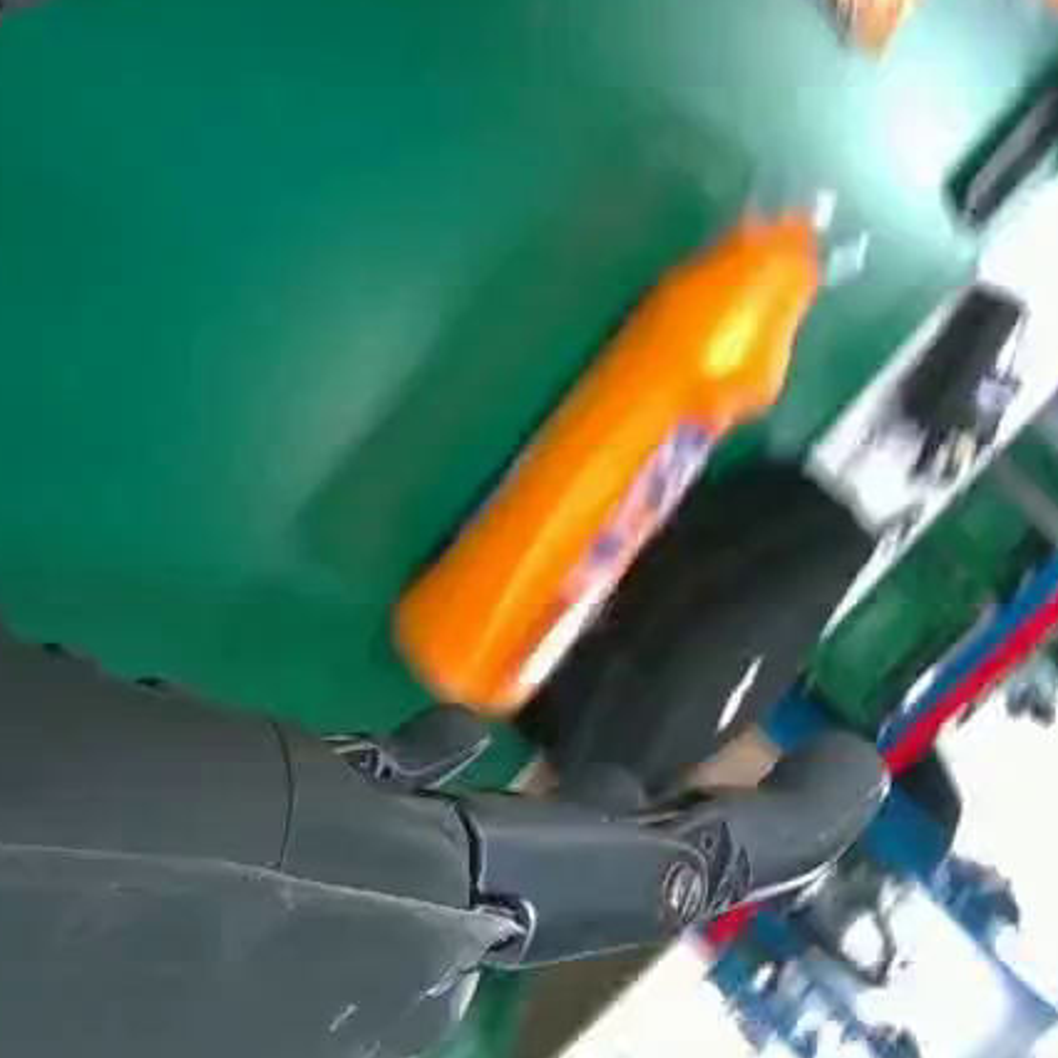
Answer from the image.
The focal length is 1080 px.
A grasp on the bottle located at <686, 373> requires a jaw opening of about 7.1 cm.
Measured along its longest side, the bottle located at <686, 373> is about 28.4 cm.
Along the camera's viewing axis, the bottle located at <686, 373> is 48.3 cm out.
